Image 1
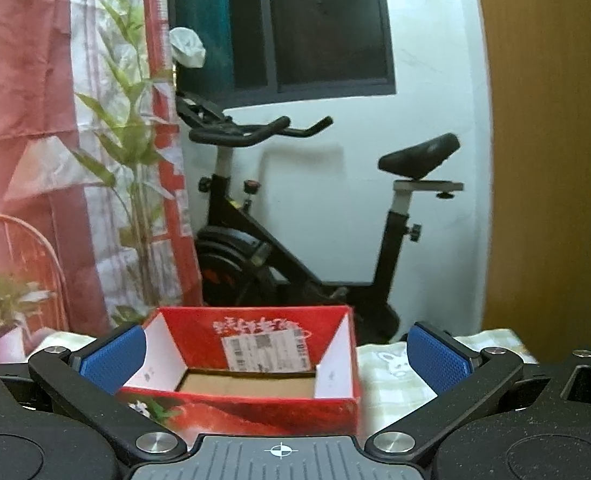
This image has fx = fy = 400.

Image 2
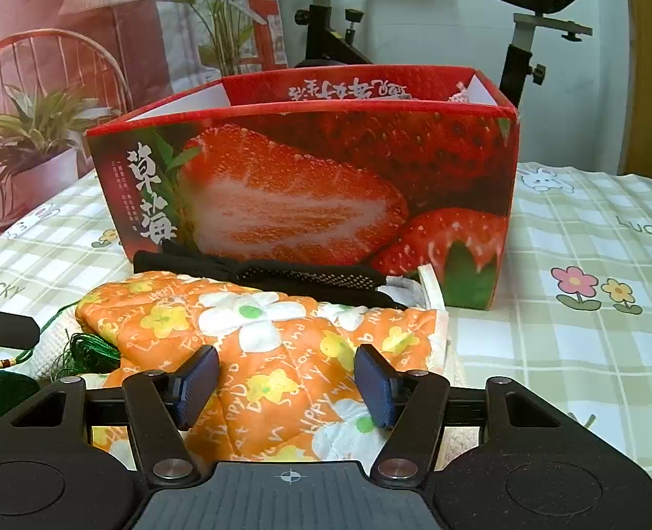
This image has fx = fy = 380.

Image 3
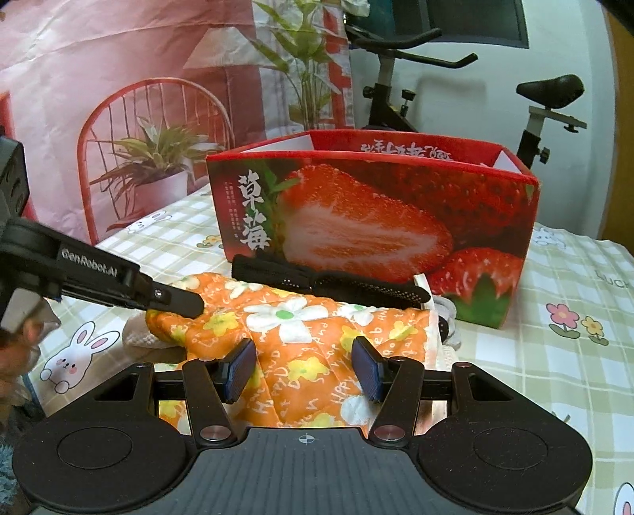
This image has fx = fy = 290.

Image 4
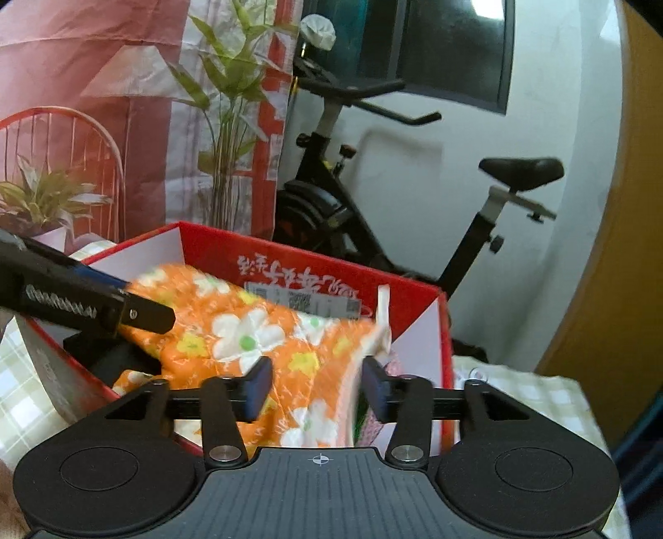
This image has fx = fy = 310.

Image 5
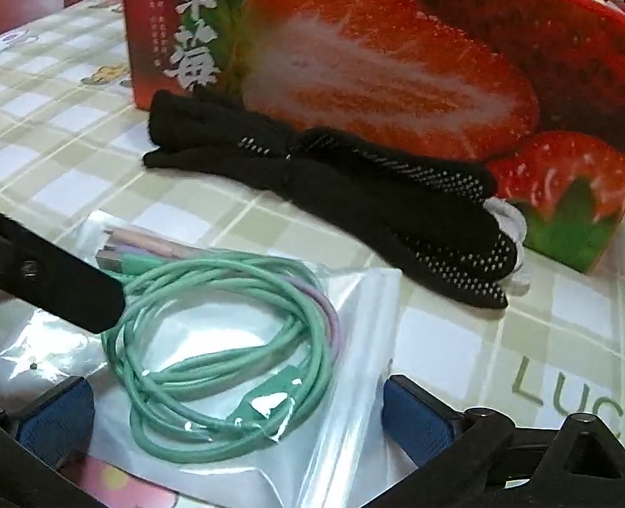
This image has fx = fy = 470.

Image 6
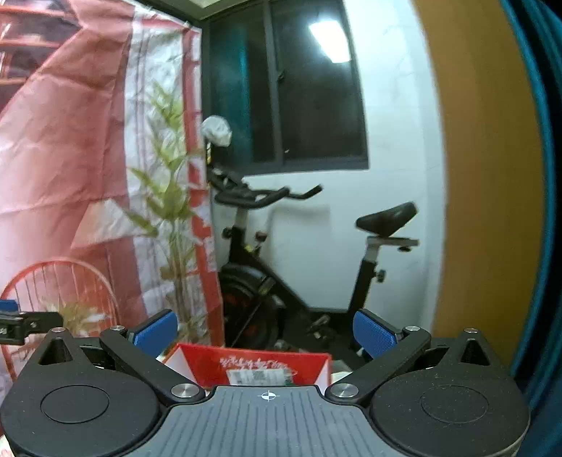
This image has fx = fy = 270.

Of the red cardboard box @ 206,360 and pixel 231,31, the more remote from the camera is pixel 231,31.
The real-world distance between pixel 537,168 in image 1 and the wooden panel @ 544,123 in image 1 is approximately 9.1 cm.
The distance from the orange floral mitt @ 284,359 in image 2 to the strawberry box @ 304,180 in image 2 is 11.6 cm.
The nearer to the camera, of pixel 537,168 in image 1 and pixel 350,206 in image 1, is pixel 537,168 in image 1.
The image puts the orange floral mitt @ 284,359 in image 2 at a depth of 14.4 cm.
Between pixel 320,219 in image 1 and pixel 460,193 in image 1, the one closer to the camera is pixel 460,193 in image 1.
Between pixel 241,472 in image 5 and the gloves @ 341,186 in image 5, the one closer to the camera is pixel 241,472 in image 5.
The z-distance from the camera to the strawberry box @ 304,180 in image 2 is 22.1 cm.
